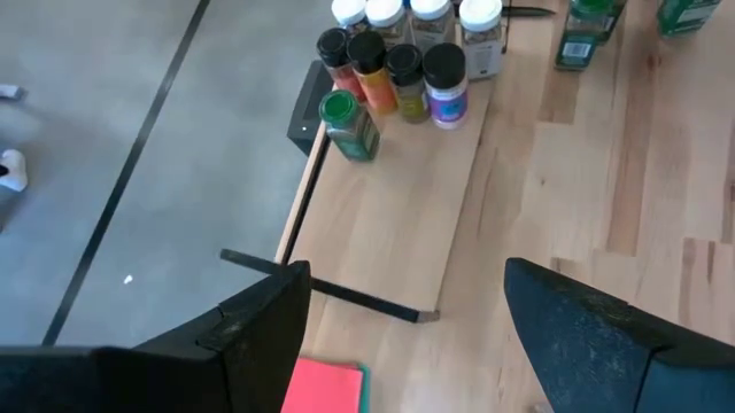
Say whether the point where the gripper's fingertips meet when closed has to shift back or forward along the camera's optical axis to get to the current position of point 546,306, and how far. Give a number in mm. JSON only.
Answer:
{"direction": "back", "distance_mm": 26}

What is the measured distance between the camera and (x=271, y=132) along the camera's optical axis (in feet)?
5.475

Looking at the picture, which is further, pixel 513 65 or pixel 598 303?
pixel 513 65

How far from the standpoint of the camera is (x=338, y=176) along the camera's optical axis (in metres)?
0.509

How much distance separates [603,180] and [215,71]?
1.921 meters

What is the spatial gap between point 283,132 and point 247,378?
1671 mm

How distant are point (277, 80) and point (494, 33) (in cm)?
151.9

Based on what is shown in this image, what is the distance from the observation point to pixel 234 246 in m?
1.537

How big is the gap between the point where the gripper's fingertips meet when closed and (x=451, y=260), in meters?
0.384

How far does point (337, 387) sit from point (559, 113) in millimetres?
459

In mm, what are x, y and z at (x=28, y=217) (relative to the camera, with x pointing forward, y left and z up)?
(1929, 1792, -41)

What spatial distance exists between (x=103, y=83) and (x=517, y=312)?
2.653m

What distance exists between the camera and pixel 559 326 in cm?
7.9

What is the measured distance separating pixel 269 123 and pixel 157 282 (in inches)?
33.27

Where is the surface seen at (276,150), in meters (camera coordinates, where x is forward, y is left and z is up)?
(1.633, 0.411, 0.258)

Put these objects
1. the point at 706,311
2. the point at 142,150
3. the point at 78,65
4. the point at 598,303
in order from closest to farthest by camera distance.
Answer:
the point at 598,303 < the point at 706,311 < the point at 142,150 < the point at 78,65

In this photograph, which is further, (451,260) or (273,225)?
(273,225)

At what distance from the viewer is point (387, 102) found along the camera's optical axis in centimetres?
48.8

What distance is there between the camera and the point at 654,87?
476 mm

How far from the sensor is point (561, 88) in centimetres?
50.9

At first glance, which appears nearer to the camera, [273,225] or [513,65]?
[513,65]

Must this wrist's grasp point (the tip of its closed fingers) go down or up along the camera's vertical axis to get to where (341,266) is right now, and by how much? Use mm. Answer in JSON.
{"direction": "down", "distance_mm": 53}

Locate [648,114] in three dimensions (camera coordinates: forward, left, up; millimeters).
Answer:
(468, -354, 122)

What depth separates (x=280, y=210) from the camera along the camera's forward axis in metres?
1.531

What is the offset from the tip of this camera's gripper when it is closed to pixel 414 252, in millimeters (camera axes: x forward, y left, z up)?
(340, -43, -33)

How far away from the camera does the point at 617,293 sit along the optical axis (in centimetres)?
41.8

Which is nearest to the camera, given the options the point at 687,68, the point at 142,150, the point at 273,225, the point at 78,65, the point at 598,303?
the point at 598,303
